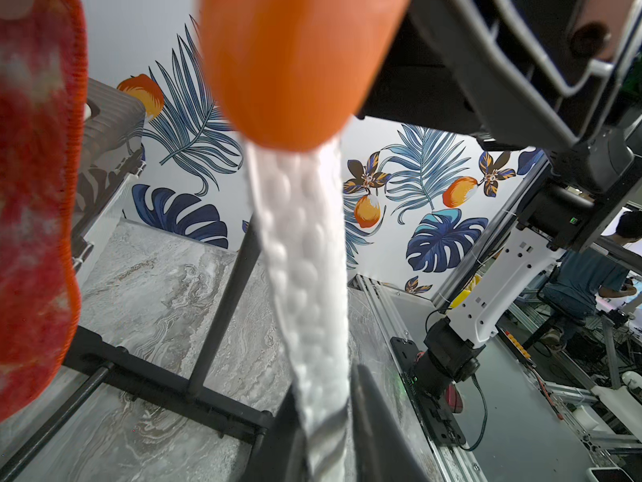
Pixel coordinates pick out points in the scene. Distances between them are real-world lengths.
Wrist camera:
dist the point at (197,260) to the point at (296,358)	0.517 metres.
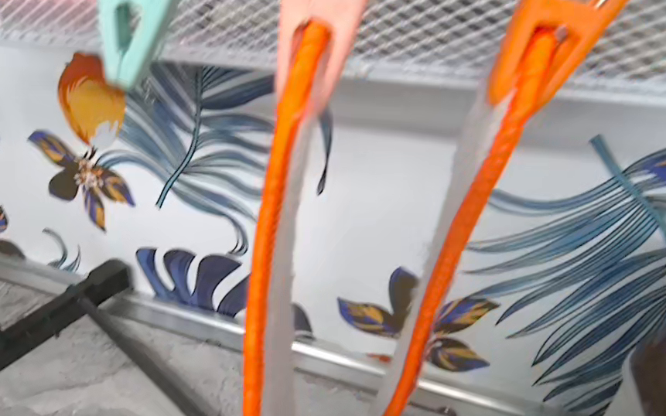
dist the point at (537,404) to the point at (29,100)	0.542 metres.
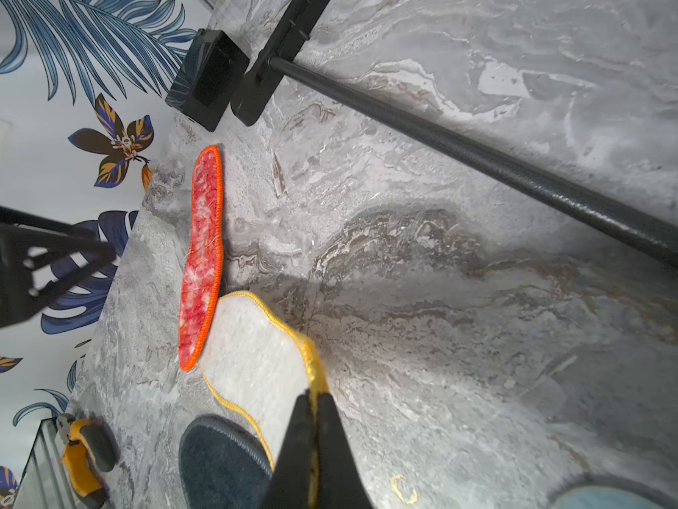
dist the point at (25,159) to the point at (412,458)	0.554 metres.
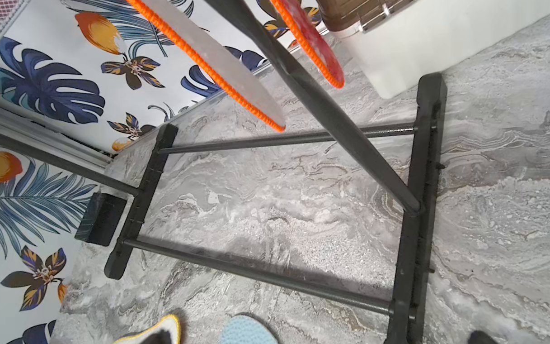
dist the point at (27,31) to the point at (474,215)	0.796 metres.
